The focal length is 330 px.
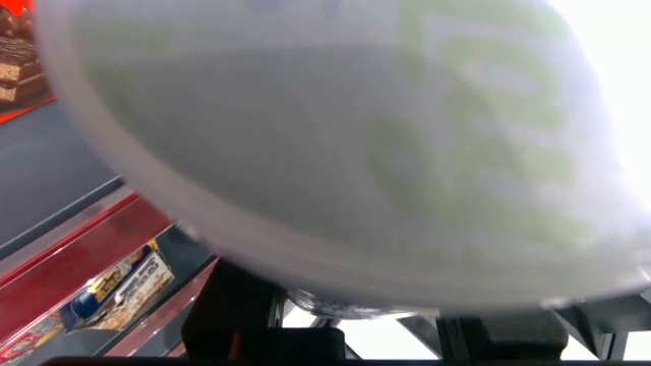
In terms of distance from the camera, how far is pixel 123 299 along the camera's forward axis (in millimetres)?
403

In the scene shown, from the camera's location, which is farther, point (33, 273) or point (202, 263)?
point (202, 263)

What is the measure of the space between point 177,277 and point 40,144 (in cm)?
38.8

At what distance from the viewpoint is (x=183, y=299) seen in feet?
1.782

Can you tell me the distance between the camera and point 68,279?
0.609 feet

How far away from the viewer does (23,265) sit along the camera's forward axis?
0.544 feet

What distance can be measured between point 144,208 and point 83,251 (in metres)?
0.039

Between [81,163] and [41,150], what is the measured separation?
0.83 inches

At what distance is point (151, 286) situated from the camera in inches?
17.94

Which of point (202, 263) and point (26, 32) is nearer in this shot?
point (26, 32)

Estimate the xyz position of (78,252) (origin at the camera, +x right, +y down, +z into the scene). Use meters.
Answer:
(-0.136, 0.040, 0.184)

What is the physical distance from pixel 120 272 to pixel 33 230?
240 mm

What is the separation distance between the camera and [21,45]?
0.552ft

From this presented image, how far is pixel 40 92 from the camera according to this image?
0.630ft

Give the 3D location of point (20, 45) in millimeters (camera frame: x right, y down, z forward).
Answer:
(-151, -67, 168)

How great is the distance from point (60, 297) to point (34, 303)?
0.039 ft

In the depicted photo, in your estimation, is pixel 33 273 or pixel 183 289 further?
pixel 183 289

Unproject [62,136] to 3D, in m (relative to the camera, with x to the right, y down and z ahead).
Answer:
(-0.152, -0.025, 0.195)

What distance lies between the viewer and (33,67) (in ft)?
0.589

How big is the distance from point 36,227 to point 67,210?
0.015 metres

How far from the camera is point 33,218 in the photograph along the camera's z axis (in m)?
0.174
